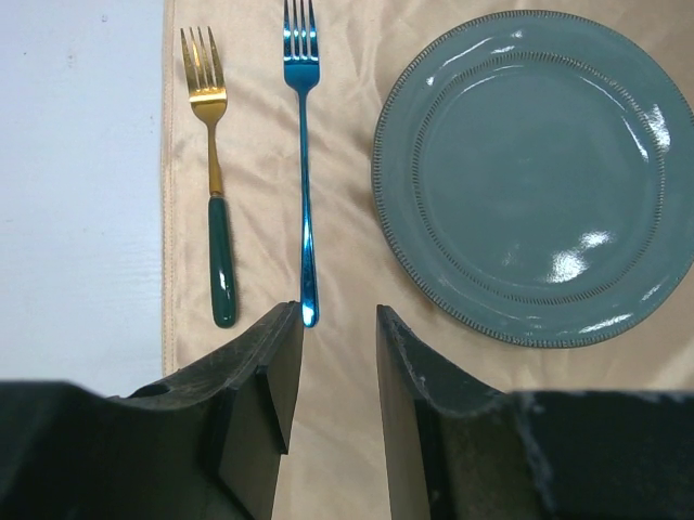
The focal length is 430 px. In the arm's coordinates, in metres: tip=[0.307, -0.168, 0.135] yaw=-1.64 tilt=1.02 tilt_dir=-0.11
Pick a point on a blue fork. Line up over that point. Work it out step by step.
Blue fork: pixel (301, 70)
Spot straight below the gripper: (334, 313)
Offset right in the picture ≈ -0.024 m
Offset up in the picture ≈ 0.159 m
Picture right, in the arm's axes = (cos(yaw), sin(yaw)) = (cos(-1.64), sin(-1.64)) = (-0.069, -0.998)
Picture up, in the arm's axes = (-sin(yaw), cos(yaw)) = (0.998, -0.069)
Move = offset right × picture right + offset up × picture up = -0.024 × (-0.069, -0.998) + 0.159 × (0.998, -0.069) = (0.160, 0.013) m
New position = tip + move = (0.307, -0.168) + (0.160, 0.013) = (0.467, -0.155) m
Distance to move = √(0.160² + 0.013²) = 0.161 m
Lined up before the move (within 0.02 m)? 0.161 ≥ 0.02, so no
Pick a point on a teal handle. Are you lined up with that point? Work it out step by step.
Teal handle: pixel (222, 284)
Spot straight below the gripper: (334, 313)
Offset right in the picture ≈ -0.068 m
Offset up in the picture ≈ 0.016 m
Picture right, in the arm's axes = (cos(yaw), sin(yaw)) = (cos(-1.64), sin(-1.64)) = (-0.069, -0.998)
Picture up, in the arm's axes = (-sin(yaw), cos(yaw)) = (0.998, -0.069)
Move = offset right × picture right + offset up × picture up = -0.068 × (-0.069, -0.998) + 0.016 × (0.998, -0.069) = (0.021, 0.067) m
New position = tip + move = (0.307, -0.168) + (0.021, 0.067) = (0.328, -0.101) m
Distance to move = √(0.021² + 0.067²) = 0.070 m
Lined up (within 0.02 m)? 0.070 ≥ 0.02, so no
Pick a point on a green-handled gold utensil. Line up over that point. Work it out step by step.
Green-handled gold utensil: pixel (206, 87)
Spot straight below the gripper: (334, 313)
Offset right in the picture ≈ -0.086 m
Offset up in the picture ≈ 0.145 m
Picture right, in the arm's axes = (cos(yaw), sin(yaw)) = (cos(-1.64), sin(-1.64)) = (-0.069, -0.998)
Picture up, in the arm's axes = (-sin(yaw), cos(yaw)) = (0.998, -0.069)
Move = offset right × picture right + offset up × picture up = -0.086 × (-0.069, -0.998) + 0.145 × (0.998, -0.069) = (0.151, 0.076) m
New position = tip + move = (0.307, -0.168) + (0.151, 0.076) = (0.458, -0.092) m
Distance to move = √(0.151² + 0.076²) = 0.169 m
Lined up before the move (within 0.02 m)? 0.169 ≥ 0.02, so no
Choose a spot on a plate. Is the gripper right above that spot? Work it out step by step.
Plate: pixel (534, 161)
Spot straight below the gripper: (334, 313)
Offset right in the picture ≈ 0.129 m
Offset up in the picture ≈ 0.100 m
Picture right, in the arm's axes = (cos(yaw), sin(yaw)) = (cos(-1.64), sin(-1.64)) = (-0.069, -0.998)
Picture up, in the arm's axes = (-sin(yaw), cos(yaw)) = (0.998, -0.069)
Move = offset right × picture right + offset up × picture up = 0.129 × (-0.069, -0.998) + 0.100 × (0.998, -0.069) = (0.091, -0.136) m
New position = tip + move = (0.307, -0.168) + (0.091, -0.136) = (0.398, -0.304) m
Distance to move = √(0.091² + (-0.136)²) = 0.164 m
Lined up (within 0.02 m)? 0.164 ≥ 0.02, so no
